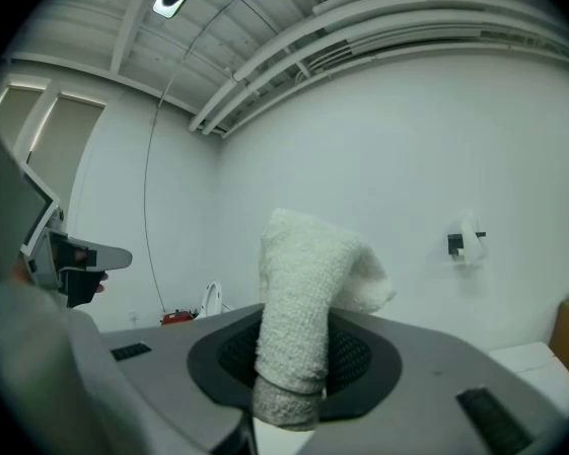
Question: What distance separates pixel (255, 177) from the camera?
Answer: 148 cm.

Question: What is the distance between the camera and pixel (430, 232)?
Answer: 61 cm.

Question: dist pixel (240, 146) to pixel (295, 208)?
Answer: 121 cm.

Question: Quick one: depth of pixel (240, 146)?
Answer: 172 cm.

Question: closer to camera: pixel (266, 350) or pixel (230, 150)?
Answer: Pixel (266, 350).

